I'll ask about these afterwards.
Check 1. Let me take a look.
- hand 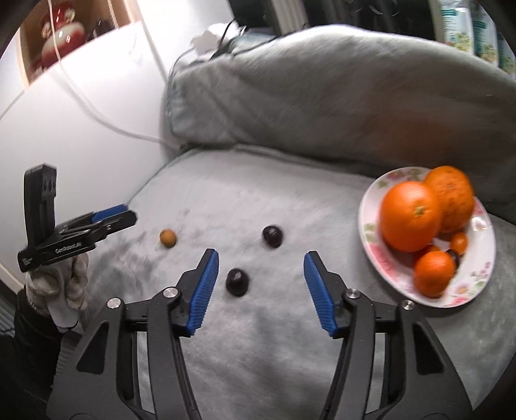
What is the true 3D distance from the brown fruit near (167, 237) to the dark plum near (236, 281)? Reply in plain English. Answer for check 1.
They're about 13.4 centimeters apart.
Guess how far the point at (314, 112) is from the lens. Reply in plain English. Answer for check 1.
23.1 centimeters.
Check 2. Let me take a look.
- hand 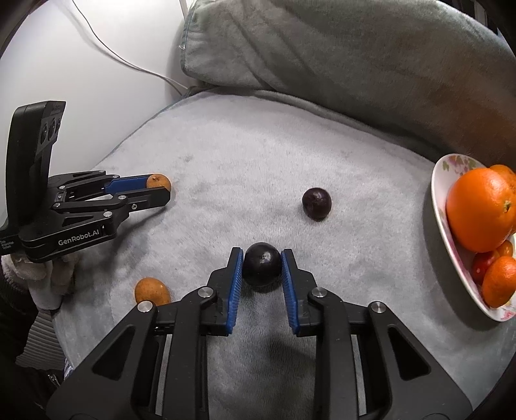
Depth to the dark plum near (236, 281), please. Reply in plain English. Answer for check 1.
Roughly 18.0 centimeters from the viewpoint.
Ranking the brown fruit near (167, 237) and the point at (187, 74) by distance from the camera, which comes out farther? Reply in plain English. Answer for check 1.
The point at (187, 74) lies farther out.
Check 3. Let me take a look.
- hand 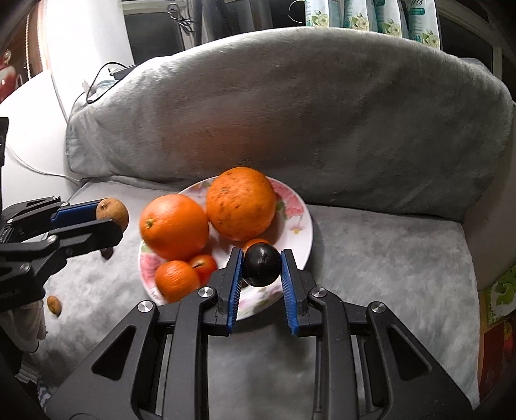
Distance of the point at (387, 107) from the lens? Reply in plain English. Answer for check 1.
The camera is 16.6 centimeters from the point at (387, 107).
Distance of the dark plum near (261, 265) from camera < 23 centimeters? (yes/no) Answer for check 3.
Yes.
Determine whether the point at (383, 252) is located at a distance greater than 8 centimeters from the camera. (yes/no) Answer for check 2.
Yes.
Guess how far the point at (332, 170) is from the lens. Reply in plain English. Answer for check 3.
Looks like 19.6 centimeters.
